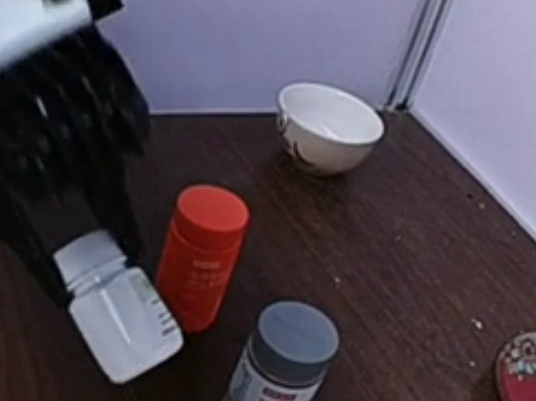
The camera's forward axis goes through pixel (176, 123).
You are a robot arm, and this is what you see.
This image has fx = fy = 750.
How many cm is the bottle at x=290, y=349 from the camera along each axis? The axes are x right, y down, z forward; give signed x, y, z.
(6.7, 13.3, 42.2)

